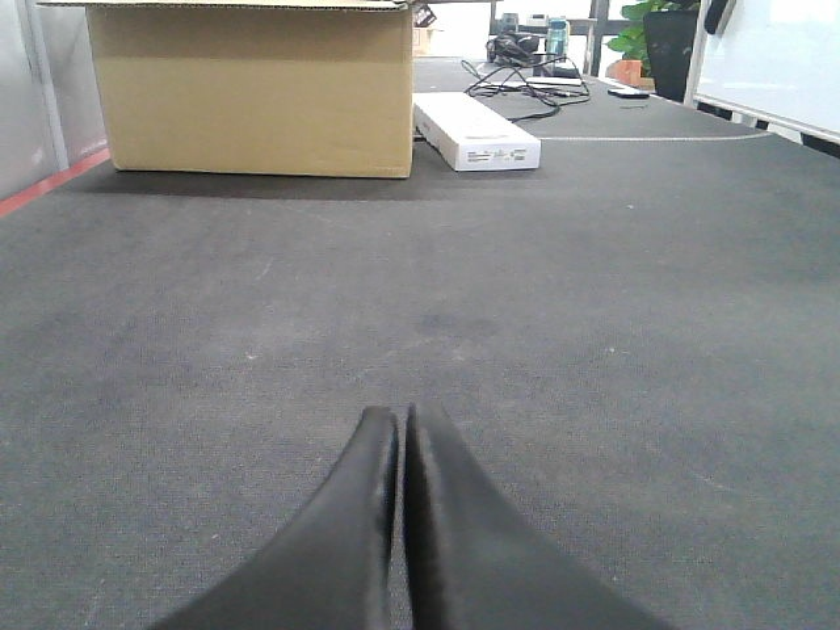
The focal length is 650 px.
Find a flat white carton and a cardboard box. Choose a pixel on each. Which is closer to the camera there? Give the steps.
Flat white carton: at (475, 130), depth ~ 112.2 cm
Cardboard box: at (256, 92), depth ~ 94.1 cm
Depths: 94.1 < 112.2
Answer: cardboard box
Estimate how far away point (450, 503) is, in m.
0.083
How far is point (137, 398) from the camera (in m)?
0.440
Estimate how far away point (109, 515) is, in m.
0.341
